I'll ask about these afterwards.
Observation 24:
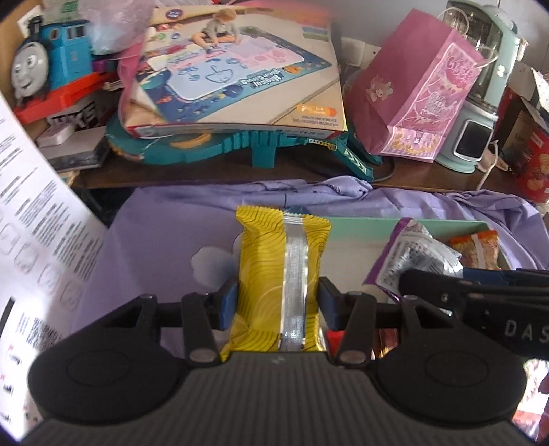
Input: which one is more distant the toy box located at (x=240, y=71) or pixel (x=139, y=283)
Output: the toy box located at (x=240, y=71)
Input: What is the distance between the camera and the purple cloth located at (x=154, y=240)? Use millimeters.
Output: 300 millimeters
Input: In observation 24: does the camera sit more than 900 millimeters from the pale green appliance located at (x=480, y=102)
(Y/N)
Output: N
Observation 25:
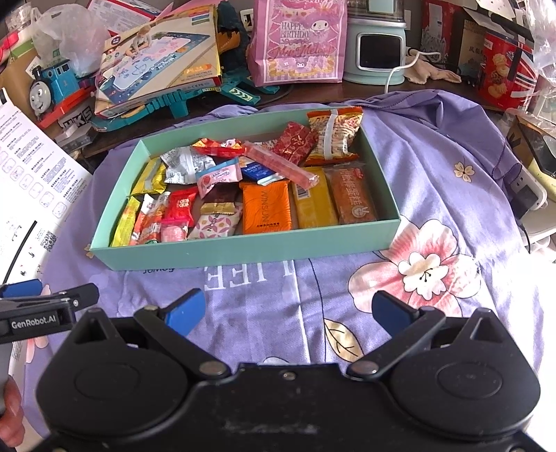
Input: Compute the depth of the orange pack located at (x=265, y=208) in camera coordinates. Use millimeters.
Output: 318 millimeters
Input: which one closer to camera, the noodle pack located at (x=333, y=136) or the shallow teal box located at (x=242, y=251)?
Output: the shallow teal box
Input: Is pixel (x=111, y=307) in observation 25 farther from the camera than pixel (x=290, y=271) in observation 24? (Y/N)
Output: Y
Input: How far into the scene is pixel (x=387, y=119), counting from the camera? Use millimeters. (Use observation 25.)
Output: 460 millimeters
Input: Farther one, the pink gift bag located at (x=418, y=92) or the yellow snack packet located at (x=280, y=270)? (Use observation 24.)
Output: the pink gift bag
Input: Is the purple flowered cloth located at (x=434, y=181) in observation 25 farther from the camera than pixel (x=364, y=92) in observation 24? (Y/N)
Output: N
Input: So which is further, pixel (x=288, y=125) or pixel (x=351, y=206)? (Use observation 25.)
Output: pixel (x=288, y=125)
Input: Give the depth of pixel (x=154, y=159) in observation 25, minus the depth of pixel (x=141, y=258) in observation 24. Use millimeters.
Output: 133 millimeters
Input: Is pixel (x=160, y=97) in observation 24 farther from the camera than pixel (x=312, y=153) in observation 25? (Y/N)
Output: N
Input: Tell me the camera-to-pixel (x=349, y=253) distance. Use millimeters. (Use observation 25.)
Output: 297 millimeters
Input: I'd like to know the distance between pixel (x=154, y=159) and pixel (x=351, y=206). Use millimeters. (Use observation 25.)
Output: 352 millimeters
